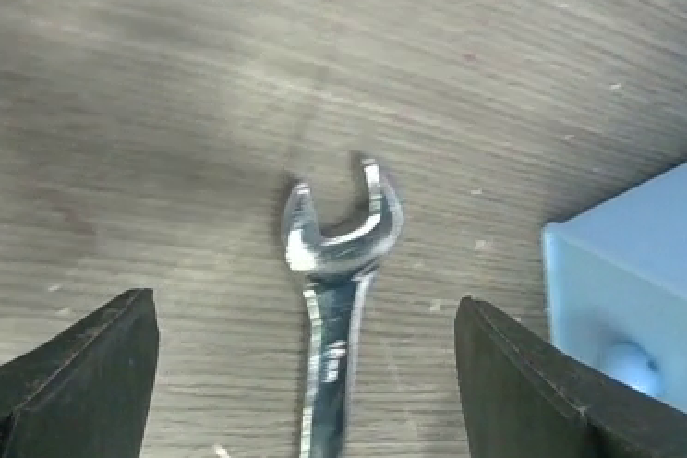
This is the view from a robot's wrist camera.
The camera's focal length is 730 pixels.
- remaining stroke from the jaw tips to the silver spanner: 3 centimeters
